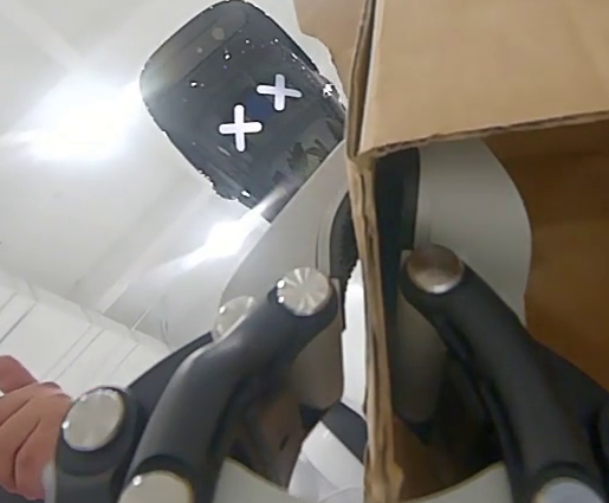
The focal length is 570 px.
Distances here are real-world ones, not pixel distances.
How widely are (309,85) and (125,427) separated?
0.47 meters

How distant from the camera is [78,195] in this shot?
4.70 meters

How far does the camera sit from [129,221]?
4.92 metres

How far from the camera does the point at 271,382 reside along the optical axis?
0.08 meters

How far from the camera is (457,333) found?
0.08 m

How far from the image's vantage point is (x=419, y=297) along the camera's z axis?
8.5 centimetres

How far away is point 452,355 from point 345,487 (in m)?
0.40

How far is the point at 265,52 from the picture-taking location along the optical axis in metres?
0.51

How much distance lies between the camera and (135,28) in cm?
385.5

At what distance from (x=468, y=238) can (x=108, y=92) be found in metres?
4.45

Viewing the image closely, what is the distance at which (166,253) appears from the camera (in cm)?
506.9

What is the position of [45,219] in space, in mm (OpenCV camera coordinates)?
(-2105, -269, 4789)

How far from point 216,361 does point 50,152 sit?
4.79 metres

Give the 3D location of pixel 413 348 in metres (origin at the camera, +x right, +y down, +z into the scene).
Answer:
(0.017, 0.014, 0.090)

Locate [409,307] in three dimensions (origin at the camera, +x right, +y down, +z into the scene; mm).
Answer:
(17, 8, 90)

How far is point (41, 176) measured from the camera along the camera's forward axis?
453.1 centimetres
